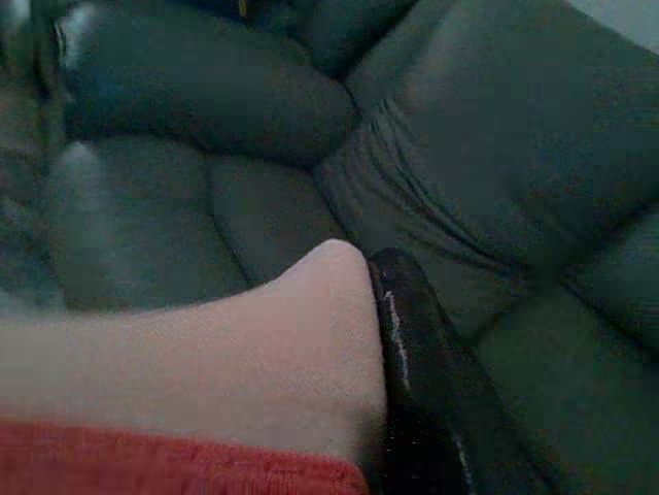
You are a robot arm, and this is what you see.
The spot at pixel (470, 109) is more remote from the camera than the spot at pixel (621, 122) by 115 millimetres.
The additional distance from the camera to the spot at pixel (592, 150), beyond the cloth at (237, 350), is 607 millimetres.
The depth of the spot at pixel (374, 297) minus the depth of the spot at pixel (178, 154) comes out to -633 millimetres.
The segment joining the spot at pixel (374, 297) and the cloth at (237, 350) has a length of 28 millimetres.
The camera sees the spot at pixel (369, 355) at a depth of 64 millimetres.
